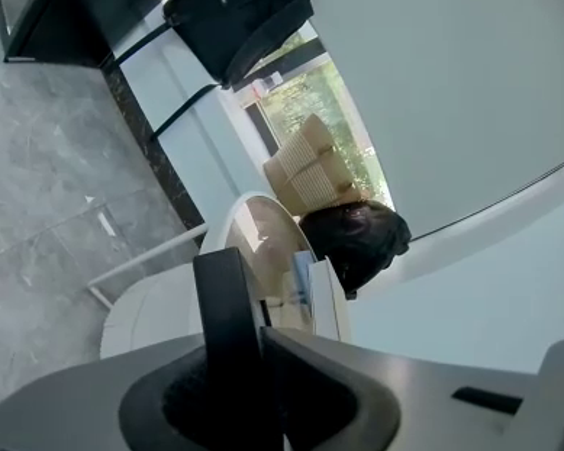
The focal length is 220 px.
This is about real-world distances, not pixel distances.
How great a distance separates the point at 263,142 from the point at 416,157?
681mm

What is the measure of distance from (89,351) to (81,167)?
531mm

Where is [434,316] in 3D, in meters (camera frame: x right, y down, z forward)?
(0.687, 0.404, 0.864)

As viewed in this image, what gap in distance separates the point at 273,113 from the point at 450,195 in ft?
3.031

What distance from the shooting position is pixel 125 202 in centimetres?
62.5

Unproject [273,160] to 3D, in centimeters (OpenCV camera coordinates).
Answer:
(-2.9, -24.1, 79.1)

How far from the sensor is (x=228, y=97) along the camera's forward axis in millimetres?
700

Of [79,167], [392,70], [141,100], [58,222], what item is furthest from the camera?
[392,70]

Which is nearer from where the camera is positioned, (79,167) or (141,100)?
(79,167)

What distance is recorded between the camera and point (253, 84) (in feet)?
2.331

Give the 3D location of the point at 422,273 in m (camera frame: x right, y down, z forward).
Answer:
(0.575, 0.194, 0.828)

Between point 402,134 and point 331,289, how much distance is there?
2.469 feet

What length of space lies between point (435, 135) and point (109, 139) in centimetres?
130.0

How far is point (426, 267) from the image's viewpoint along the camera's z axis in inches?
33.14

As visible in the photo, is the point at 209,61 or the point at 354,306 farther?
the point at 354,306

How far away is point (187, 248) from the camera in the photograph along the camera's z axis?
819 millimetres

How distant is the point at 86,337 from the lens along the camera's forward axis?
0.366 m

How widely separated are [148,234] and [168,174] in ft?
0.854

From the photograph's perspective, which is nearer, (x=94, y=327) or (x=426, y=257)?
(x=94, y=327)

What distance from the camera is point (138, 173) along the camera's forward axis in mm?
720

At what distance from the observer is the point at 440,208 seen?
3.053ft

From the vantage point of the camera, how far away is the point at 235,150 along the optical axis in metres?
0.711

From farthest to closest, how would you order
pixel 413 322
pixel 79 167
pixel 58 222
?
pixel 413 322 → pixel 79 167 → pixel 58 222
